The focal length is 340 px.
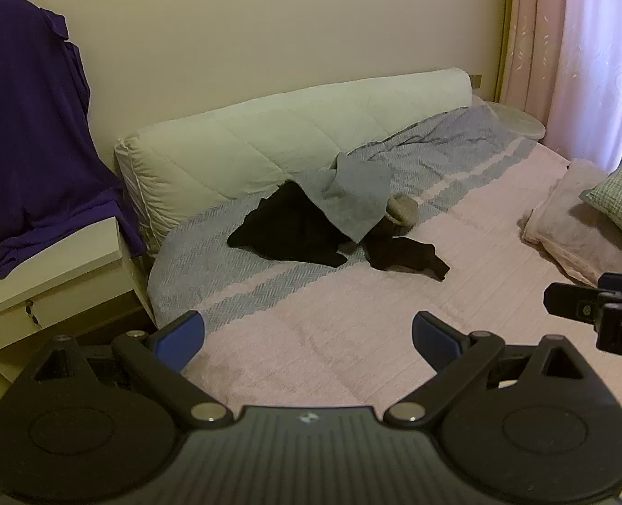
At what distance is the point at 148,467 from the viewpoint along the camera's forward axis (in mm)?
45

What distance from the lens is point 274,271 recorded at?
77.9 cm

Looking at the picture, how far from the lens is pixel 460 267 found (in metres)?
0.777

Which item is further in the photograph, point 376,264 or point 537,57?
point 537,57

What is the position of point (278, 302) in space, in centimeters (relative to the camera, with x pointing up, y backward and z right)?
(-10.5, -71.1, -6.7)

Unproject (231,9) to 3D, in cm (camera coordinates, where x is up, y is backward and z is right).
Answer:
(70.6, -78.7, -23.2)

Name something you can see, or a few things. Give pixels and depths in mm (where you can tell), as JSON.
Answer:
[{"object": "black garment", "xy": [290, 231], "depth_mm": 814}, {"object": "grey cloth", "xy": [353, 195], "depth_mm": 770}, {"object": "pink bedspread", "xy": [362, 331], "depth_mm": 657}, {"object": "blue-grey striped blanket", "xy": [444, 149], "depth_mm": 1160}, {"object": "white bolster", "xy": [294, 136], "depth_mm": 980}, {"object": "purple garment", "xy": [22, 127]}]

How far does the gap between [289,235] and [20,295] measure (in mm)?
715

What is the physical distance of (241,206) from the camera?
0.946 meters

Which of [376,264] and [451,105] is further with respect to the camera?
[451,105]

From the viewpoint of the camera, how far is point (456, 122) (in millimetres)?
1246

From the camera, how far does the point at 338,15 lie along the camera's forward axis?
973 millimetres

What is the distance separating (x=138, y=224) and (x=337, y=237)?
60.8 cm

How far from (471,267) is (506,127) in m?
0.943

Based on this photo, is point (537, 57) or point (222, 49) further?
point (537, 57)

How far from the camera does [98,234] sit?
745mm

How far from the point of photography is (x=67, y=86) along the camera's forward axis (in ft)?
2.120

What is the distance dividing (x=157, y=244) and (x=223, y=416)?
3.310 feet
